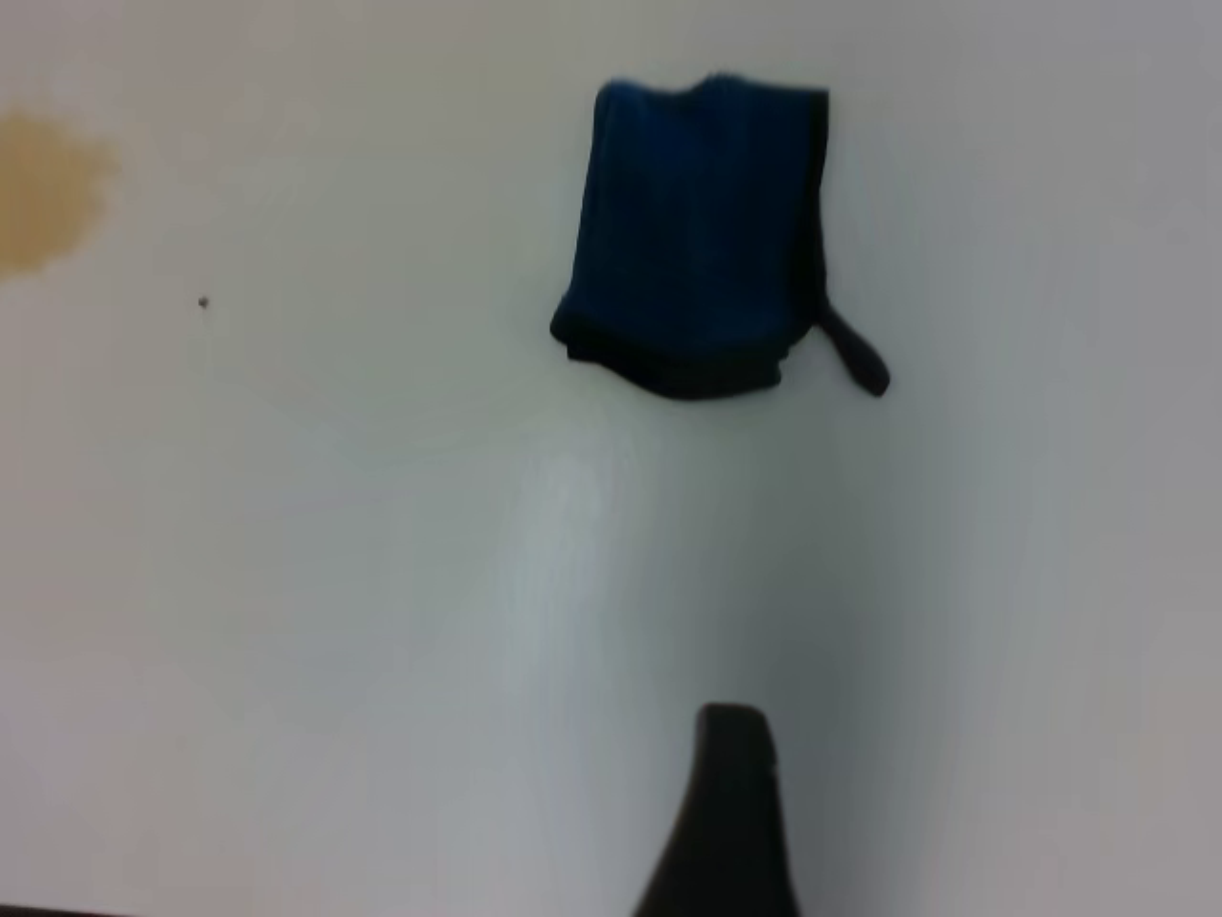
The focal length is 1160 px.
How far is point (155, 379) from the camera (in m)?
0.466
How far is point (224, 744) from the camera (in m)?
0.450
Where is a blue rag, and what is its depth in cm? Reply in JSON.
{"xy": [697, 285], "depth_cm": 45.8}
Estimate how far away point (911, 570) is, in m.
0.457
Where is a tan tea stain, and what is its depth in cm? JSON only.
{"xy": [52, 170], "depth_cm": 47.7}
